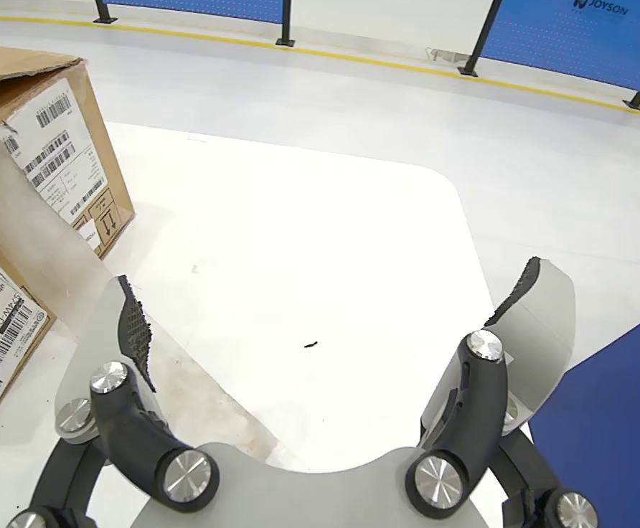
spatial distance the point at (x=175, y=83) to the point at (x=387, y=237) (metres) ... 2.1
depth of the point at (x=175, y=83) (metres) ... 2.0
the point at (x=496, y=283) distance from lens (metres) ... 1.3
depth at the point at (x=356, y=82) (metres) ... 2.2
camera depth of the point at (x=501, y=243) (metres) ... 1.4
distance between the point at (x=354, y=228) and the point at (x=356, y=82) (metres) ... 2.2
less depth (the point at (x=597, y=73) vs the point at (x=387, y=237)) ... point at (x=387, y=237)
